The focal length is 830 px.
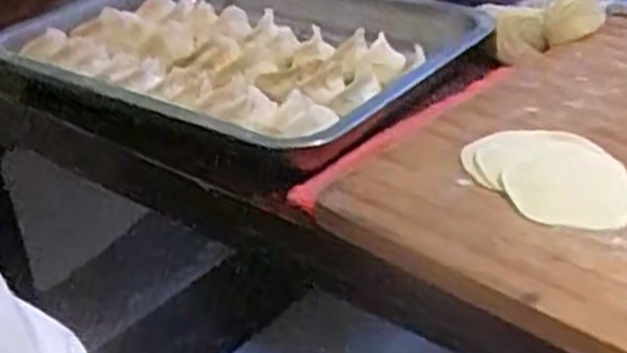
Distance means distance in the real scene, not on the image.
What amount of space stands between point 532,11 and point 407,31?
4.38 inches

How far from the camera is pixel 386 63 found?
65.5 centimetres

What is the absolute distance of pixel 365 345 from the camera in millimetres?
1550

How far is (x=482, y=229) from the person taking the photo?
17.52 inches

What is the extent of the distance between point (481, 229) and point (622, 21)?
331 millimetres

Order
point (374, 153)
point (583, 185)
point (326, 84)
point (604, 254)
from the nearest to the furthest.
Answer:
point (604, 254)
point (583, 185)
point (374, 153)
point (326, 84)

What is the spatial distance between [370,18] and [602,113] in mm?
268

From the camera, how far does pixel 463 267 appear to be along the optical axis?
425mm

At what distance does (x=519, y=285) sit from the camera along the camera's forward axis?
405 mm

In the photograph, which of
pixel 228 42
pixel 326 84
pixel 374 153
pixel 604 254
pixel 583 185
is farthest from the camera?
pixel 228 42

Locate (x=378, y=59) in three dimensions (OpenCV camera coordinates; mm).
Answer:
(52, -93, 660)

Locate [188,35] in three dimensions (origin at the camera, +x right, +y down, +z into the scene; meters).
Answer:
(-0.112, -0.126, 0.743)

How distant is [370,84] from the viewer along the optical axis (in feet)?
2.025

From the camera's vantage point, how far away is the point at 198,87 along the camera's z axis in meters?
0.632

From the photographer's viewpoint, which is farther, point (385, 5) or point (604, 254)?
point (385, 5)

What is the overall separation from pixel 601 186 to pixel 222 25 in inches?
16.11

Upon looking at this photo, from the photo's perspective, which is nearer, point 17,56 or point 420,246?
point 420,246

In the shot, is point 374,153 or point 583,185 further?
point 374,153

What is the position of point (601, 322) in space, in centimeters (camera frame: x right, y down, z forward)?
(13.0, 6.6, 37.7)

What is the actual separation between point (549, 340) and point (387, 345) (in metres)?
1.175

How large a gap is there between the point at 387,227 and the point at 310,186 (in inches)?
2.81

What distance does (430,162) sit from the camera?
50.7cm

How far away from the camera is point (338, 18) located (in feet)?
2.560
